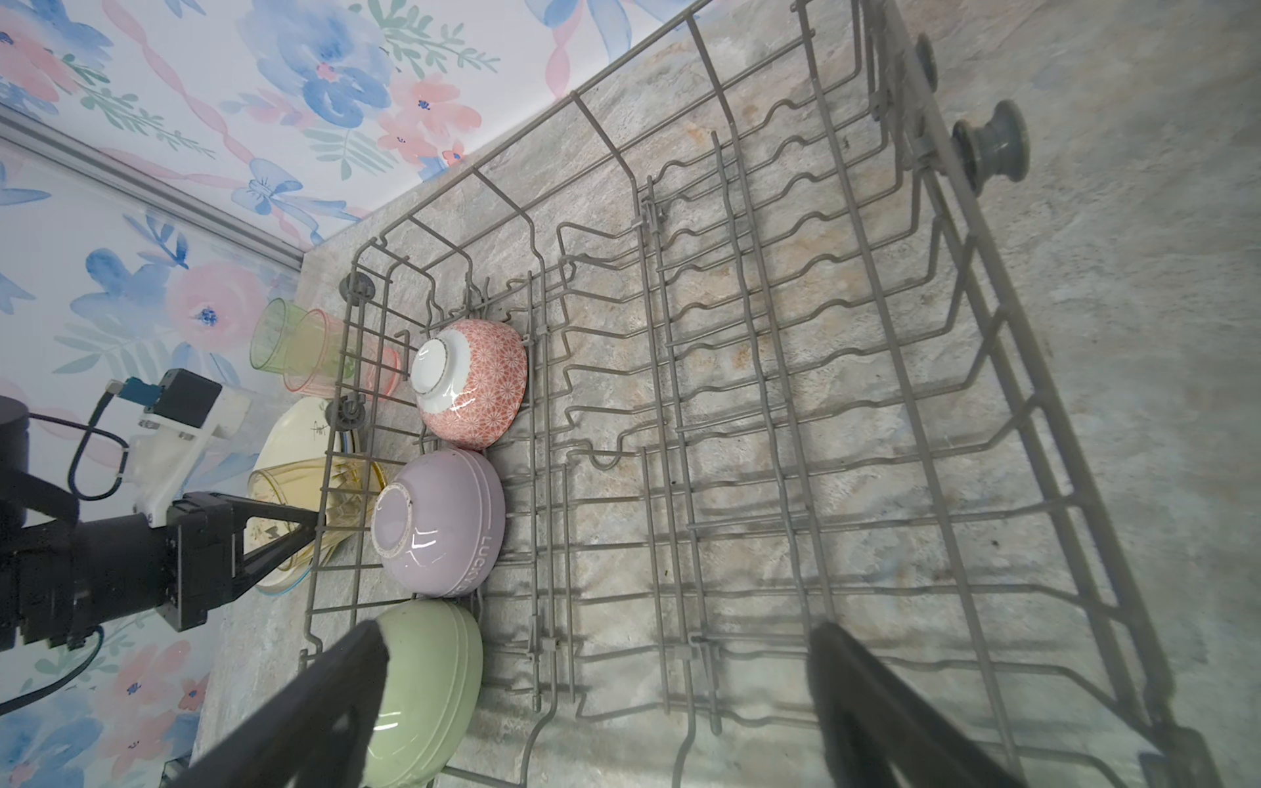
Input: As seen in the frame, should the green bowl seen at 431,633 be carried up or down to reach the pink bowl seen at 440,507?
Output: up
Input: Say right or left: which way should the pink bowl seen at 440,507 move to be centred horizontally in this photo?
Output: right
Input: Given a 5 cm finger opening, is the pink bowl seen at 440,507 narrow enough? Yes or no?
Output: no
Input: Must the green bowl seen at 431,633 go left or right to be in the horizontal centre of the picture?
Output: right
